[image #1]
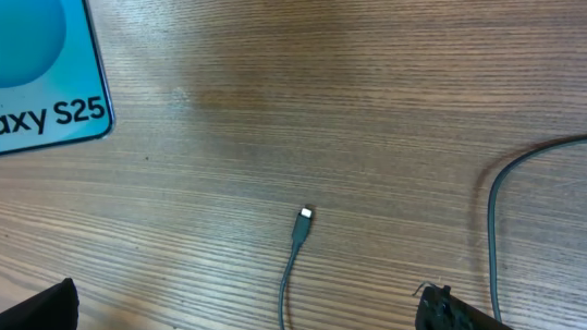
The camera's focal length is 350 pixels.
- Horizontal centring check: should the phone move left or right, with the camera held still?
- right
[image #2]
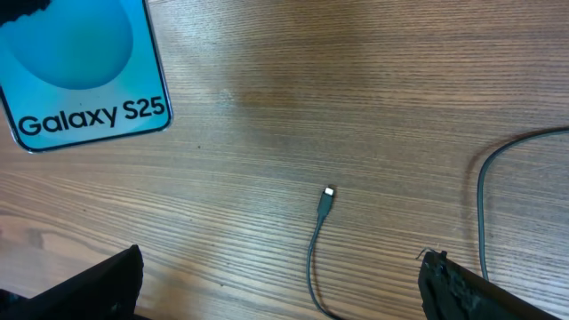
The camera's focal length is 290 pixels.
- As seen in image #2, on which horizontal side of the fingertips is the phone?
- left
